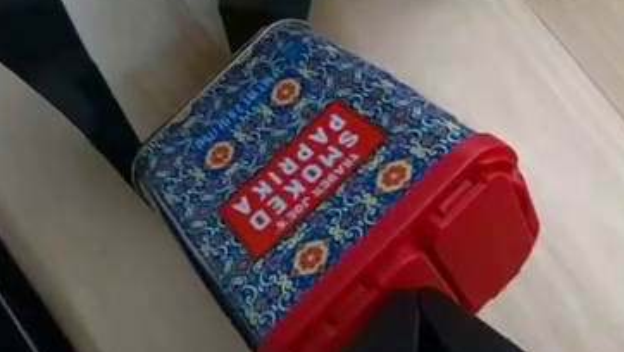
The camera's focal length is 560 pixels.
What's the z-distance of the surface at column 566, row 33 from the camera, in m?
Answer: about 0.191 metres
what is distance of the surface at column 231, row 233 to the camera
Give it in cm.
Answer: about 11.5 centimetres
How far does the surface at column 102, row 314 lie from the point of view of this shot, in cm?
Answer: about 19.1 centimetres
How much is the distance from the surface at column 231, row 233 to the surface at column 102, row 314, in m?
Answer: about 0.100 metres
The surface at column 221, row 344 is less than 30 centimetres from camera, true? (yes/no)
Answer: yes
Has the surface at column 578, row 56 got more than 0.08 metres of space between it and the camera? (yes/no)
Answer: yes
